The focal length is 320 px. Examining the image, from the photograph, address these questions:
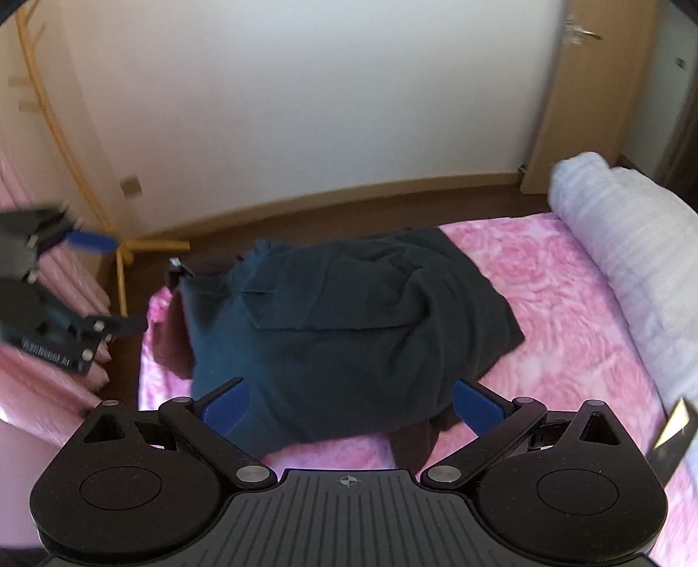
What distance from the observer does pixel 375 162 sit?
1.336 m

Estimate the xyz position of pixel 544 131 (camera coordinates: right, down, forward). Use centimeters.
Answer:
(101.4, -84.9, 124.4)

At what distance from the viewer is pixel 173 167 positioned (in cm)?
109.6

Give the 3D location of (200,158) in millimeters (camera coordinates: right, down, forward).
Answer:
(-554, -561, 1111)

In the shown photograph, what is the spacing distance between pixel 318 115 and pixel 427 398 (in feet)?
3.775

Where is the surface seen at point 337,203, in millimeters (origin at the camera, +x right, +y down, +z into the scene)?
(-20, -450, 1451)

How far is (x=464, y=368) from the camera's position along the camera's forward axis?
0.352 m

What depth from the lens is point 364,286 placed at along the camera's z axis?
0.344 meters

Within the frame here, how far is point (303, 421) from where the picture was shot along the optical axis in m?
0.313

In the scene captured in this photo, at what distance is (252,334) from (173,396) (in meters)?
0.155

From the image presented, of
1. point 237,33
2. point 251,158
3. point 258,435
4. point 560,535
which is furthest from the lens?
point 251,158

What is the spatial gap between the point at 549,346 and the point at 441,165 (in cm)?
124.3

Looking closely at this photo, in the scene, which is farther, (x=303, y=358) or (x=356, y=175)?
(x=356, y=175)

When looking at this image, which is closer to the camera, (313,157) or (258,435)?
(258,435)

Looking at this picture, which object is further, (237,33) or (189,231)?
(189,231)

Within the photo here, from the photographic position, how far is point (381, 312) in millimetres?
335

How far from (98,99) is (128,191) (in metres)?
0.433

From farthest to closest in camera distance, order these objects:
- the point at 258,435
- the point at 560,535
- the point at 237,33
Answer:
the point at 237,33 > the point at 258,435 > the point at 560,535

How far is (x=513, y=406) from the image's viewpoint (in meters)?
0.090

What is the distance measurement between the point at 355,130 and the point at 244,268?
1.029 m

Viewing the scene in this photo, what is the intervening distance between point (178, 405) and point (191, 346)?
1.092ft

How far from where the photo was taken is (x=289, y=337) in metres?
0.330

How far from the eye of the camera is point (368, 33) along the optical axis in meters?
0.884
